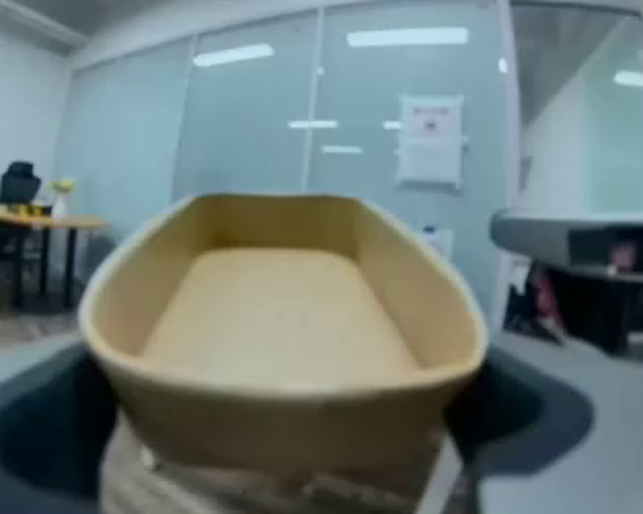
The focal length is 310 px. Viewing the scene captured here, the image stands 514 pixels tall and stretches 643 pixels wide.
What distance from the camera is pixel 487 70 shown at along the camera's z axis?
1.339 meters

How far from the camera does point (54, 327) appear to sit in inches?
63.76

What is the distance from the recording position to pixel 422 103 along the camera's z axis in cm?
145.9

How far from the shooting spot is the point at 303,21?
1582 millimetres

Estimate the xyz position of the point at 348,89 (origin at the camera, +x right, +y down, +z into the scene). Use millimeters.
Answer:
(170, -920, 1563)

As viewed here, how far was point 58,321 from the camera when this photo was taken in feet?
5.617

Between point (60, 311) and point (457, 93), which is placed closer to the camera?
point (457, 93)

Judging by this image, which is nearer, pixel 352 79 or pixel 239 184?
pixel 352 79

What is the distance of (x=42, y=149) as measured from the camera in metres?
2.422

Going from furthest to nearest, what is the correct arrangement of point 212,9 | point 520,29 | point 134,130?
point 134,130 > point 212,9 > point 520,29

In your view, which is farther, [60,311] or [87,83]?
[87,83]

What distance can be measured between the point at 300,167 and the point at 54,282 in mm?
2604

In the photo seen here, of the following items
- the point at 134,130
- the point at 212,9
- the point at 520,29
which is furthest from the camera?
the point at 134,130

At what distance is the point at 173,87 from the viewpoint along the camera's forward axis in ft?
6.337

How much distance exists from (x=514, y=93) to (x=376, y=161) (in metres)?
0.795

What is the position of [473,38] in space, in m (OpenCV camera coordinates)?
(0.859, -1.109, 1.330)

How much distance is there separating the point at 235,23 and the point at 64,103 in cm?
239.0

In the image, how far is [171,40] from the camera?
188.1 cm

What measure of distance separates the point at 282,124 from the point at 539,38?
1.550 metres

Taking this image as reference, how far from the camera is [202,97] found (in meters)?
1.858

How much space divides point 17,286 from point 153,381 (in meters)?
2.793

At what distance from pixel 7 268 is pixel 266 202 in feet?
12.282

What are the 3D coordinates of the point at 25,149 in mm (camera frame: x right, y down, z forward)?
(-3092, -977, 2250)
